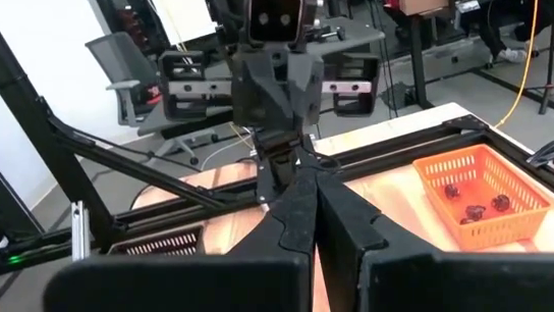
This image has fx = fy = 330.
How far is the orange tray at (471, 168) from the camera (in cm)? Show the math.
Actual size: about 15.0 cm
Edges: (456, 151), (514, 241)
Size in pixels = sqrt((514 - 456)^2 + (241 - 151)^2) = 107 px
Distance = focal length * actual size / size in pixels = 330 * 15.0 / 107 = 46.3 cm
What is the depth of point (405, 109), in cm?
263.1
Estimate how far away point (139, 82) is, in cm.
249.5
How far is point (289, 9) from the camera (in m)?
0.28
